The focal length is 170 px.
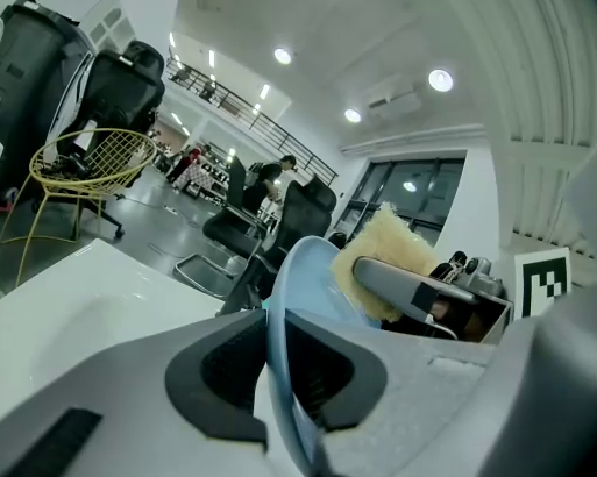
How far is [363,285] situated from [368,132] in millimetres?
6634

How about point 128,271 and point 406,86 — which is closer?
point 128,271

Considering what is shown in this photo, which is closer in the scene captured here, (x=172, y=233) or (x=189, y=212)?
(x=172, y=233)

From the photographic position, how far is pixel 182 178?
350.8cm

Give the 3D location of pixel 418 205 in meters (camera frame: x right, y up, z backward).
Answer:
(2.938, 0.740, -3.925)

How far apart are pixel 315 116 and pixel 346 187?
105.11 inches

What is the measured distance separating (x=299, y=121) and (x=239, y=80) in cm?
242.7

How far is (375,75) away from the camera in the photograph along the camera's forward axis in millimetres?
3368

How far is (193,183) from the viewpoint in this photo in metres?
3.73

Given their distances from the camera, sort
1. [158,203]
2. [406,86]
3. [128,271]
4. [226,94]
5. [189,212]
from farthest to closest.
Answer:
[226,94], [406,86], [189,212], [158,203], [128,271]

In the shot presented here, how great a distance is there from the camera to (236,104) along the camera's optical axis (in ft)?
14.28

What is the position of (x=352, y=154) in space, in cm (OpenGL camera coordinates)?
(201.7, 301.2, -593.5)

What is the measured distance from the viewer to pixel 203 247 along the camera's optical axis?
1.85 m

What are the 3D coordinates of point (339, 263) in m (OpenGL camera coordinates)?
(0.040, -0.025, -0.173)

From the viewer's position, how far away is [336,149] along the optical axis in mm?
6015

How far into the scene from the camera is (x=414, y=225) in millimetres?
3804

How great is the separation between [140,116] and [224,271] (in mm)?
1442

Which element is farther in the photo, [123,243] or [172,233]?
[172,233]

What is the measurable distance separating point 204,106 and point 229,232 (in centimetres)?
518.9

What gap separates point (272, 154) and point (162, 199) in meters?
3.81

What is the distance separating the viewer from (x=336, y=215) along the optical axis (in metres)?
5.72

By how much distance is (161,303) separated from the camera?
28.9 centimetres

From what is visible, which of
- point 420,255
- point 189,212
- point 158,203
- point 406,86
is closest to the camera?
point 420,255
